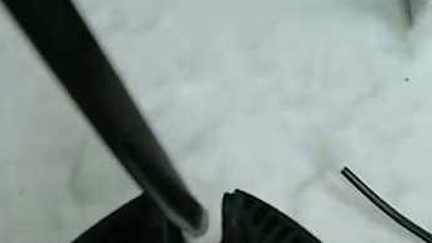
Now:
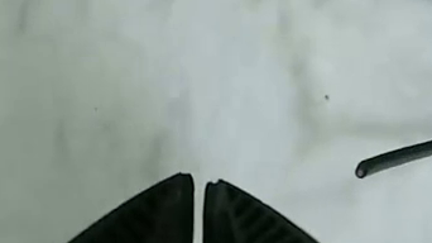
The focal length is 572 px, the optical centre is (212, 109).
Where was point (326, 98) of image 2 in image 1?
out of view
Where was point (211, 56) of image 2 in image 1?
out of view
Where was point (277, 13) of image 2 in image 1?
out of view
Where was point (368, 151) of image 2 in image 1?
out of view
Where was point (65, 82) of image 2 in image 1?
out of view
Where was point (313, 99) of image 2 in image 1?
out of view
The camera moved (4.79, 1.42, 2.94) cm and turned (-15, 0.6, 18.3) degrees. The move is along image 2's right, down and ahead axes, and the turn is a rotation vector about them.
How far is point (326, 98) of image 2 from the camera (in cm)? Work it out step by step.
Same point in image 1: out of view, so can't triangulate
Depth by eye ≈ 18.0 cm
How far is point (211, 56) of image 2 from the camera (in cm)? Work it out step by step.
Same point in image 1: out of view, so can't triangulate
Depth by eye ≈ 18.7 cm
